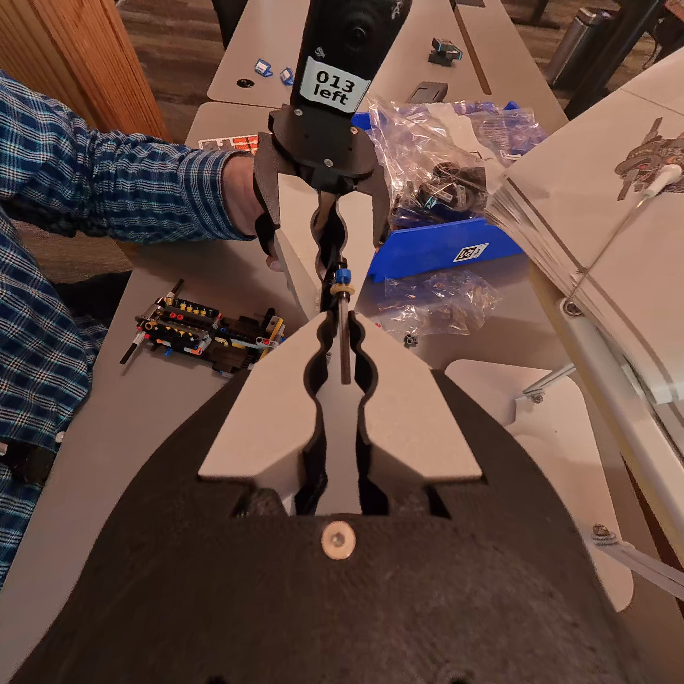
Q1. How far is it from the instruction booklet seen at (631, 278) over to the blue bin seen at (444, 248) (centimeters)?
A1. 21.6

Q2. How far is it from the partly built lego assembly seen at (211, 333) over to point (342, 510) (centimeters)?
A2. 22.5

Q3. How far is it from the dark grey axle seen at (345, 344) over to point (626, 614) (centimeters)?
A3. 36.9

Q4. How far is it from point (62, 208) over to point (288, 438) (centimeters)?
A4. 40.4

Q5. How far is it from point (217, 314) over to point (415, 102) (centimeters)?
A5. 58.3

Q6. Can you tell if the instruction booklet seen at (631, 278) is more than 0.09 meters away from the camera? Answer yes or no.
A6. Yes

